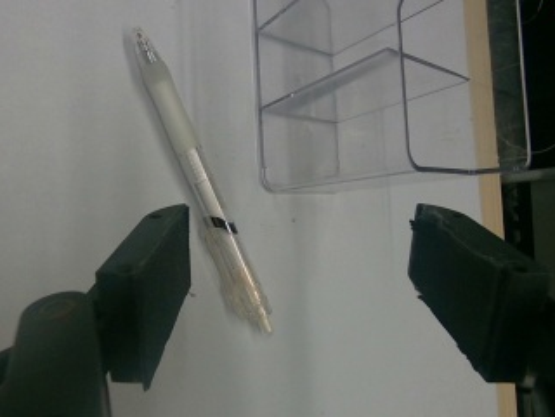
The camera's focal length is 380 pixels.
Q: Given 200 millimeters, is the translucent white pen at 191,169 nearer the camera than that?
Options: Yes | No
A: Yes
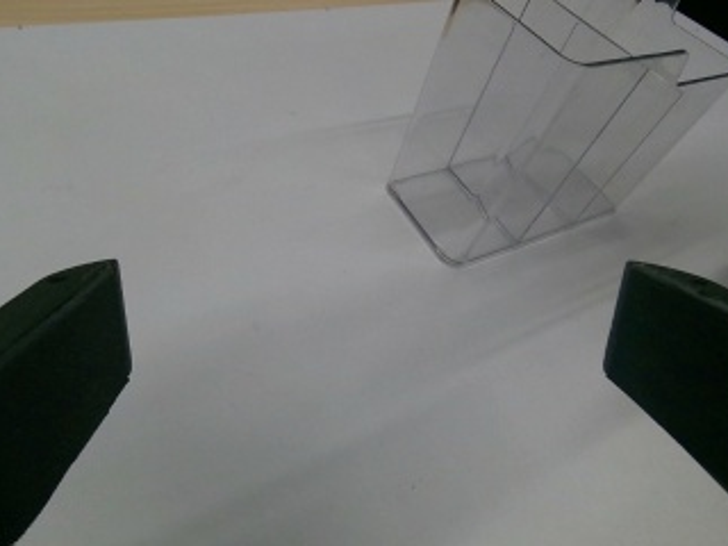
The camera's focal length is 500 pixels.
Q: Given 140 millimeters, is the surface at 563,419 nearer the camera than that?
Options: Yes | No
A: No
